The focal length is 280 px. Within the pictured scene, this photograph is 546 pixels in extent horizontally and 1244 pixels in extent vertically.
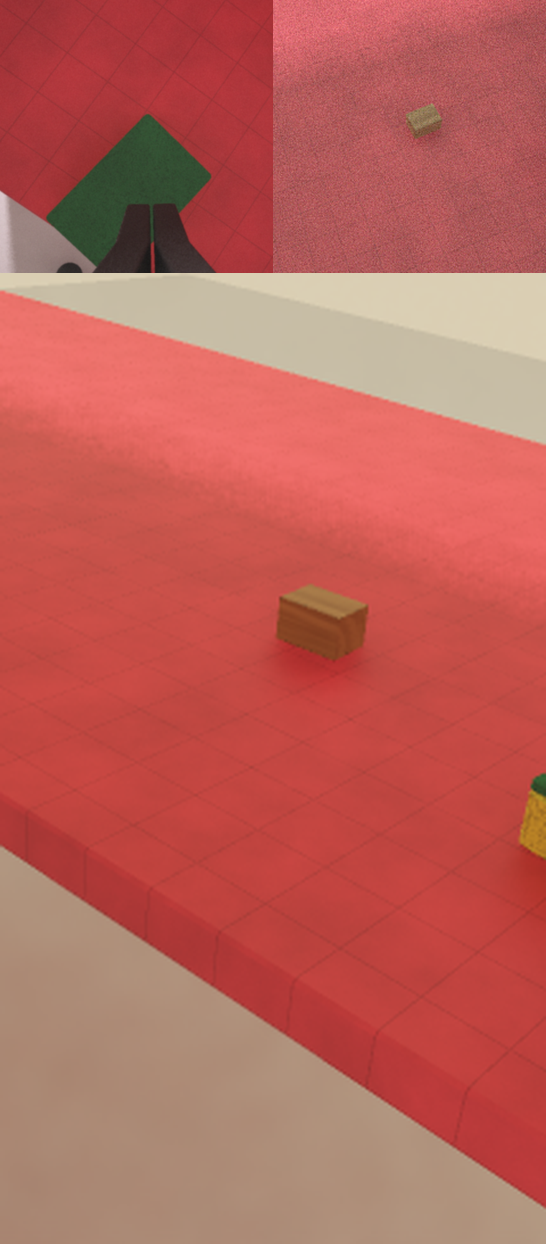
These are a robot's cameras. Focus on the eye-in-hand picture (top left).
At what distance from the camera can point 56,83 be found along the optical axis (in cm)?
22.5

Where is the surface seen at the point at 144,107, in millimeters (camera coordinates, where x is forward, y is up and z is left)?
(229, 23, -7)

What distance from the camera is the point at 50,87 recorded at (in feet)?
0.74

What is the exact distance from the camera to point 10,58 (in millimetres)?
224

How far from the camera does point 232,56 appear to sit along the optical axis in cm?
23.7

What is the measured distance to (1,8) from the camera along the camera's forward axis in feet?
0.74

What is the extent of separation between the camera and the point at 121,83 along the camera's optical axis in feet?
0.75

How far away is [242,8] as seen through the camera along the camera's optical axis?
0.24m

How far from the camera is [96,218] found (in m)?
0.18

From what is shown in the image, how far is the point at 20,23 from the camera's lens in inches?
8.91

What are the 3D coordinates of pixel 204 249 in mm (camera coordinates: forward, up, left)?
(224, -93, -56)
